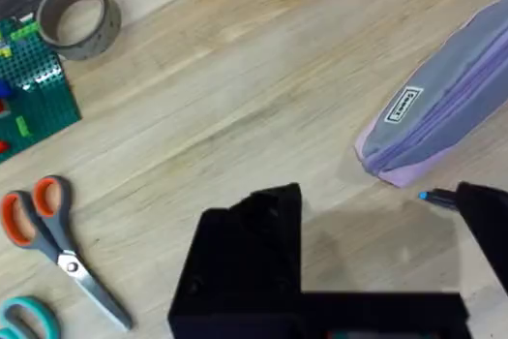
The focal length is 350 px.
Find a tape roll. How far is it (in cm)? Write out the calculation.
Position in the image: (91, 46)
Endpoints: (39, 25), (120, 25)
Span in pixels = 120 − 39 = 81 px
True span ≈ 9.3 cm
Distance = focal length × true span ÷ span in pixels = 350 × 9.3 ÷ 81 = 40.2 cm
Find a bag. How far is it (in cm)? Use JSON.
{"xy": [469, 77], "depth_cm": 27.7}
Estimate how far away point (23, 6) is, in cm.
45.3
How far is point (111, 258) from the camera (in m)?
0.38
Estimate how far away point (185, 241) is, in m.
0.38
